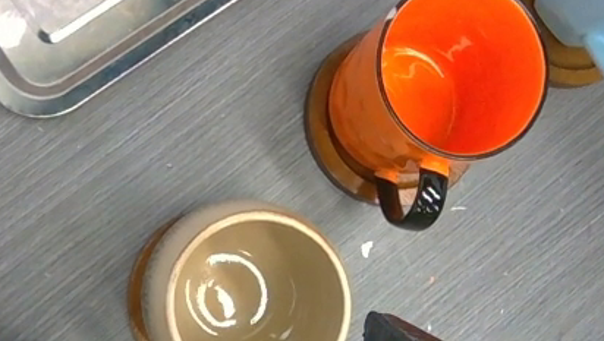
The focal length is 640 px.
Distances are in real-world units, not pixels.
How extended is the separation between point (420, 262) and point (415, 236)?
1.7 cm

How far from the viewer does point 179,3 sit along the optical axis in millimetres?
389

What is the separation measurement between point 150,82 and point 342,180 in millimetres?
129

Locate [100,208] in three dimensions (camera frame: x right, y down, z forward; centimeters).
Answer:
(-11.8, 2.2, 35.9)

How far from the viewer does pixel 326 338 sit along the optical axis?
29.6 cm

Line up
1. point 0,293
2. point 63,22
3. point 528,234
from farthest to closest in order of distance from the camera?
point 528,234
point 63,22
point 0,293

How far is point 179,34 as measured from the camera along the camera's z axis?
384 mm

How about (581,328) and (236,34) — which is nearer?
(236,34)

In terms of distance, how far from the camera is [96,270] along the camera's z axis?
0.35 m

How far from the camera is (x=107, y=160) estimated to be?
0.36 metres

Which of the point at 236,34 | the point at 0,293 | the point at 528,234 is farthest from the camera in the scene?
the point at 528,234

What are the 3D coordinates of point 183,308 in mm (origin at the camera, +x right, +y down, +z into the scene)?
(-59, 69, 310)

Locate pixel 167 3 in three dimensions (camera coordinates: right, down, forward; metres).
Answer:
(-0.082, -0.101, 0.388)

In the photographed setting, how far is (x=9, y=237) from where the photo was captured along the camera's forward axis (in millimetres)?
342

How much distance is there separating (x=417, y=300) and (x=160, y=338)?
186mm

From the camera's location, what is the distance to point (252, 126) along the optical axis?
39.2cm

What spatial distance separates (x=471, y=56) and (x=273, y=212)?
0.539 ft

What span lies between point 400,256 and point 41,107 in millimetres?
236

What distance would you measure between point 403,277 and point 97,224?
0.19 m

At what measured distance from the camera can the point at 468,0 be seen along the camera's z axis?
1.139ft

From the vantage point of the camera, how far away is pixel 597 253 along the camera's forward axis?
0.45 m

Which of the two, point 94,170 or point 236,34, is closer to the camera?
point 94,170
